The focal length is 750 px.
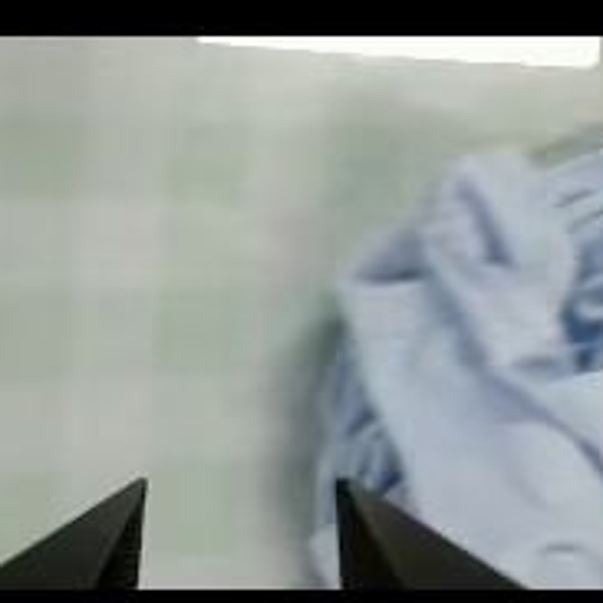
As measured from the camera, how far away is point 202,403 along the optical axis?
1.150 ft

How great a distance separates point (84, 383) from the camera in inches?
13.29

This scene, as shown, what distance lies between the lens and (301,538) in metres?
0.350

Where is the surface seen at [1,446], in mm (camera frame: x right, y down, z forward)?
(-133, 64, 323)

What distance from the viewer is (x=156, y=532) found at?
0.334 m

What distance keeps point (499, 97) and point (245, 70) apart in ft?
0.457

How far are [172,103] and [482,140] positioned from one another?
0.163m

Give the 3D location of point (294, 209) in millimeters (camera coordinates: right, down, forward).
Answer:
(-4, -45, 378)

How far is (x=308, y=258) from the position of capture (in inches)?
14.81

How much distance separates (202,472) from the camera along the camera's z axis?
344 mm

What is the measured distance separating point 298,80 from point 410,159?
70mm

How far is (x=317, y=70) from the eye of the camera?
15.43 inches

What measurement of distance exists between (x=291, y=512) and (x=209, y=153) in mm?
178

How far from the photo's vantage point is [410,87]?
0.404m

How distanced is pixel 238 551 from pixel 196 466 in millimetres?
44

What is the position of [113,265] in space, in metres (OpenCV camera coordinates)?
(-0.088, -0.017, 0.352)

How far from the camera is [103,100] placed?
14.24 inches

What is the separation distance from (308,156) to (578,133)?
155 millimetres
